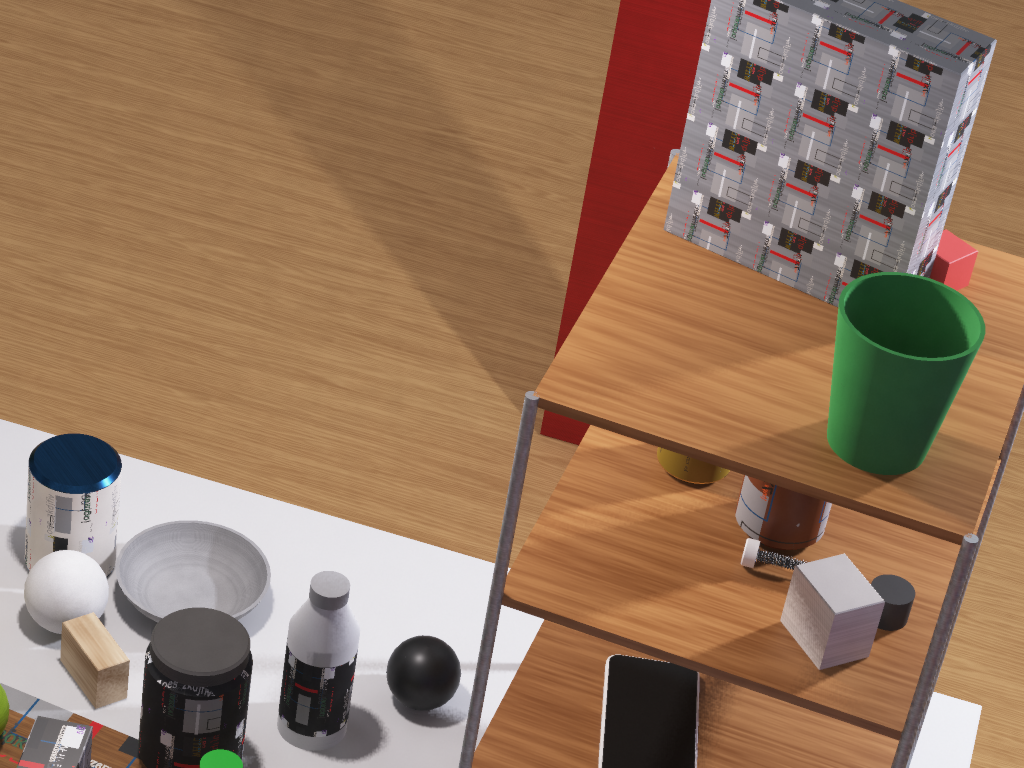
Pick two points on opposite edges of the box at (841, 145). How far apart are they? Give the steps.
True size ≈ 17.9 cm
Endpoints: (690, 103), (956, 178)
Size in pixels = sqrt((956 - 690)^2 + (178 - 103)^2) = 276 px
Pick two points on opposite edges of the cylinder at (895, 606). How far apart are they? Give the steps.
True size ≈ 3.6 cm
Endpoints: (891, 575), (899, 628)
Size in pixels = sqrt((899 - 891)^2 + (628 - 575)^2) = 54 px
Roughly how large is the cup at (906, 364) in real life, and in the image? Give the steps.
True size ≈ 12.2 cm
Endpoints: (897, 474), (915, 275)
Size in pixels = sqrt((915 - 897)^2 + (474 - 275)^2) = 200 px
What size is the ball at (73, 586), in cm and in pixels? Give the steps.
True size ≈ 6.6 cm
Endpoints: (26, 606), (104, 573)
Size in pixels = sqrt((104 - 26)^2 + (606 - 573)^2) = 85 px
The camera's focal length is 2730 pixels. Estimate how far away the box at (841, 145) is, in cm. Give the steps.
Depth = focal length * true size / size in pixels = 2730 * 17.9 / 276 = 177.1 cm
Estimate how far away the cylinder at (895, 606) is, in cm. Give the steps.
Depth = focal length * true size / size in pixels = 2730 * 3.6 / 54 = 182.0 cm
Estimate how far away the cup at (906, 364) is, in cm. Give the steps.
Depth = focal length * true size / size in pixels = 2730 * 12.2 / 200 = 166.5 cm
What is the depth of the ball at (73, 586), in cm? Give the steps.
Depth = focal length * true size / size in pixels = 2730 * 6.6 / 85 = 212.0 cm
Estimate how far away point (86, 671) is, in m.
2.112
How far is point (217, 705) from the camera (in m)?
2.012
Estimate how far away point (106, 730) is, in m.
2.100
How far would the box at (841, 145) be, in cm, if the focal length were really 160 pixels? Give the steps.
Depth = focal length * true size / size in pixels = 160 * 17.9 / 276 = 10.4 cm
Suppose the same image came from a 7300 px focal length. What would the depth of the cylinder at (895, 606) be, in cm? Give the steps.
Depth = focal length * true size / size in pixels = 7300 * 3.6 / 54 = 486.7 cm
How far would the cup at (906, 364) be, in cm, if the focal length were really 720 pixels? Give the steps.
Depth = focal length * true size / size in pixels = 720 * 12.2 / 200 = 43.9 cm
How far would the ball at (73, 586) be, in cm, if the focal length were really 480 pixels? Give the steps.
Depth = focal length * true size / size in pixels = 480 * 6.6 / 85 = 37.3 cm
